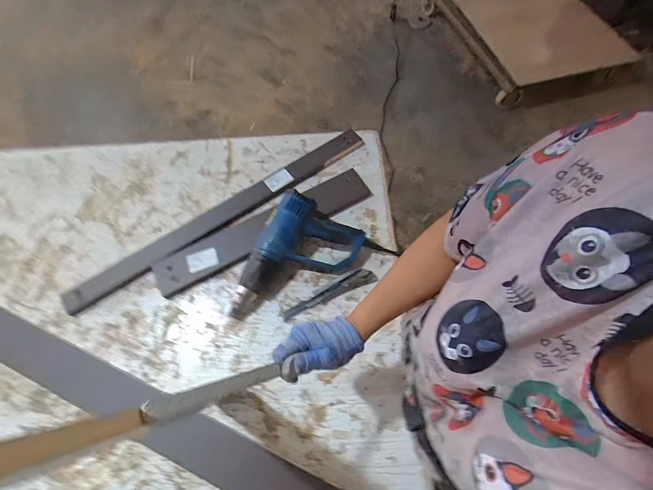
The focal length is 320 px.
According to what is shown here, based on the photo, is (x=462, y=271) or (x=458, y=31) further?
(x=458, y=31)

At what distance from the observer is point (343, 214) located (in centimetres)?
74.1

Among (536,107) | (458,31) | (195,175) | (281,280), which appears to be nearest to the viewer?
(281,280)

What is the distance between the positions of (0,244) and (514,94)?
2.30m

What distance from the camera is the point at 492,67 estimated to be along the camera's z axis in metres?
1.33

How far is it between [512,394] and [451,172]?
157.5 cm

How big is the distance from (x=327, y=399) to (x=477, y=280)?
42.1cm

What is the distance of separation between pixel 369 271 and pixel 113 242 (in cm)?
58.4

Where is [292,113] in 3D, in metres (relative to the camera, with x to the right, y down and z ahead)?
(-0.196, -0.757, 1.829)

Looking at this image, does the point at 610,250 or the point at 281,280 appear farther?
the point at 281,280

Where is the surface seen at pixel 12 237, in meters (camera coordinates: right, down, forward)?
(-0.727, -0.018, 0.738)

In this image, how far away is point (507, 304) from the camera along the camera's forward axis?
0.24m

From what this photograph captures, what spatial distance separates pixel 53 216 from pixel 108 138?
3.822ft

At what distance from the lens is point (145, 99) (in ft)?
6.28

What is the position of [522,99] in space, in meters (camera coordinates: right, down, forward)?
(1.162, -0.861, 1.887)

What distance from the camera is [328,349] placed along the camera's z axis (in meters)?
0.39

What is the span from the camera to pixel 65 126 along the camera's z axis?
5.542ft

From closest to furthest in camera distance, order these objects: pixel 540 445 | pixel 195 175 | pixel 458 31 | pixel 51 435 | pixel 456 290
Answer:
pixel 51 435 → pixel 540 445 → pixel 456 290 → pixel 195 175 → pixel 458 31

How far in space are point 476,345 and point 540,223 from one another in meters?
0.10

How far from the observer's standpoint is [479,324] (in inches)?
9.95

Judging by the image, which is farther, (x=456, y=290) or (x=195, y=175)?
(x=195, y=175)

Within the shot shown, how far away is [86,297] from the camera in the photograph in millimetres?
664

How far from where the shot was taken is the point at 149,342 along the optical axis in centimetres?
63.3
